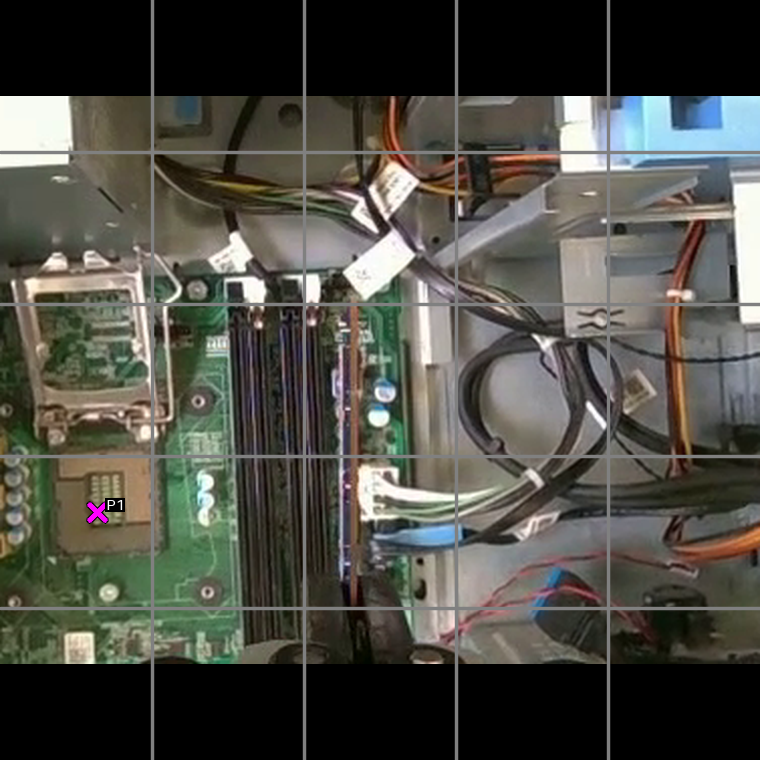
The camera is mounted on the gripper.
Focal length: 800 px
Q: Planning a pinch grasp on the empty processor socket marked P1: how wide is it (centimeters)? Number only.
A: 4.0
